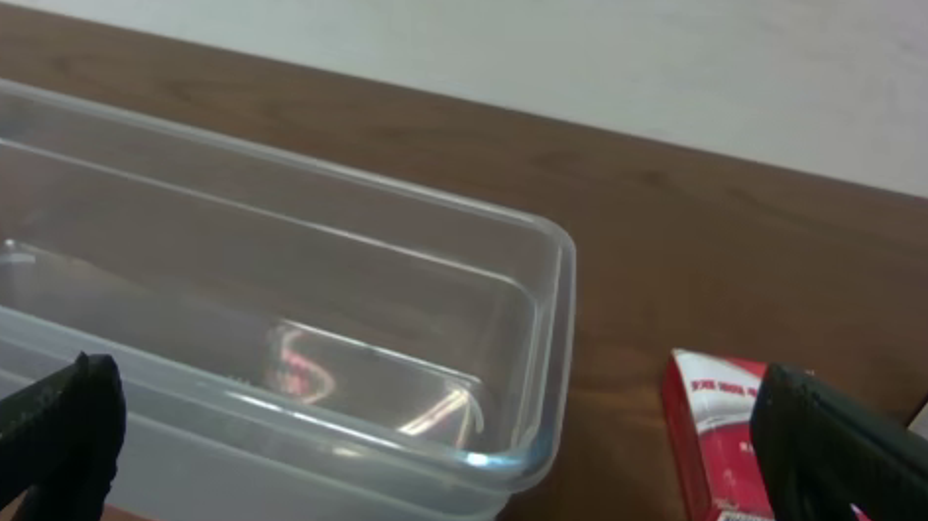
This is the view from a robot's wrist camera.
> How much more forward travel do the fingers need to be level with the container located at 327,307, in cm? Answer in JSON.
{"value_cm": 21}
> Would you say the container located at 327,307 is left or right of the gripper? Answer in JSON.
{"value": "left"}
